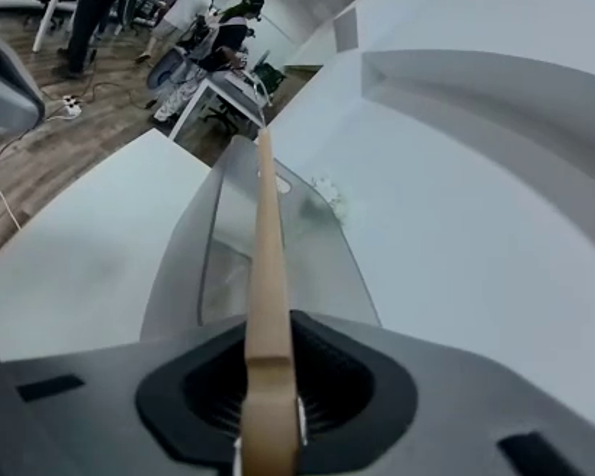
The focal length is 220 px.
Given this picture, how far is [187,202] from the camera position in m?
0.48

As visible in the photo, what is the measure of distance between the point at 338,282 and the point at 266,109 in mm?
2186

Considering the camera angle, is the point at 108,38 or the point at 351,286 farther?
the point at 108,38

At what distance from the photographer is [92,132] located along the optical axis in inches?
42.25

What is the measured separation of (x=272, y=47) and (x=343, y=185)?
19.463 ft

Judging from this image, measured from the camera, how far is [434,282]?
0.37 metres

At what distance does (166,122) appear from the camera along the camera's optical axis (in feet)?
5.93

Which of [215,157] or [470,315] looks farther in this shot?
[215,157]

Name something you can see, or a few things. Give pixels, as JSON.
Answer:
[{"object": "container", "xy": [177, 260]}, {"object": "hanger", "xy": [267, 260]}]

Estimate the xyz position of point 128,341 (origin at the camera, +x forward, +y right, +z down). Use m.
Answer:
(0.243, -0.228, 0.152)

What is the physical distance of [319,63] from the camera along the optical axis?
5.434 feet

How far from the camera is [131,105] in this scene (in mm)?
1553

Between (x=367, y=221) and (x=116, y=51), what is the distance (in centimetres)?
399.4

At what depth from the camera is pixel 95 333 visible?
21.2cm

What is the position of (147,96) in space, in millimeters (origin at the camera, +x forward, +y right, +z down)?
(1826, -1727, -1582)

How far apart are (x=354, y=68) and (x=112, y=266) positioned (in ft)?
3.90

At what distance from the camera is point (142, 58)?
2154mm

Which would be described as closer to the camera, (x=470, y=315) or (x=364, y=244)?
(x=470, y=315)
